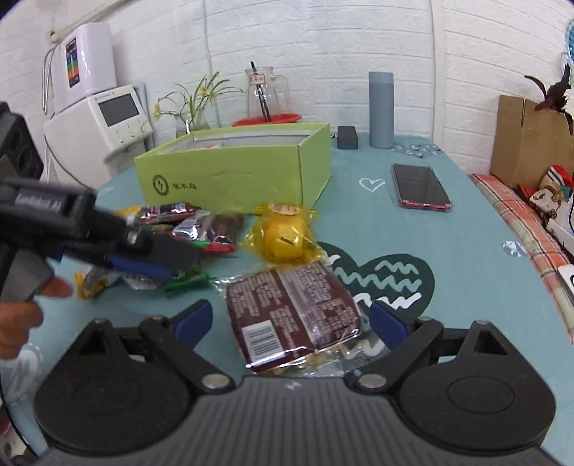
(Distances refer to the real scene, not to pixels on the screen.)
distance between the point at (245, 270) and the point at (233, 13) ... 789 mm
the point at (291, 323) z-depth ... 167 mm
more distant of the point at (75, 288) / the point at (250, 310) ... The point at (75, 288)
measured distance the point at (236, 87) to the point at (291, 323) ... 777 mm
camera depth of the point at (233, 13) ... 572 mm
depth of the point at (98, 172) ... 714 mm
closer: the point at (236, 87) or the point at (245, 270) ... The point at (245, 270)
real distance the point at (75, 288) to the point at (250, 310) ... 248 mm
